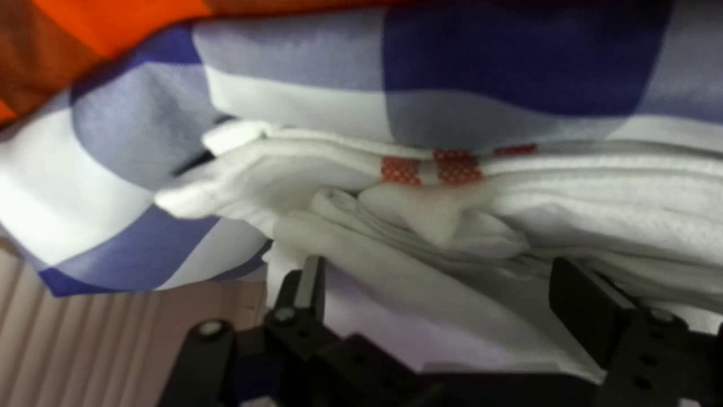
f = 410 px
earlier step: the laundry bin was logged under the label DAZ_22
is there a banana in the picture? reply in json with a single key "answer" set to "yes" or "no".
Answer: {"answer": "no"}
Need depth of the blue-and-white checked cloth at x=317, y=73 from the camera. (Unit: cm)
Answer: Roughly 9 cm
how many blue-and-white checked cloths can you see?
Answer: there is one blue-and-white checked cloth.
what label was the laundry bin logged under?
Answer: DAZ_22
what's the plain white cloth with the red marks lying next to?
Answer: it's next to the blue-and-white checked cloth.
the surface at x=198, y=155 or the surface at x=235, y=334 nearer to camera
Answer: The surface at x=235, y=334
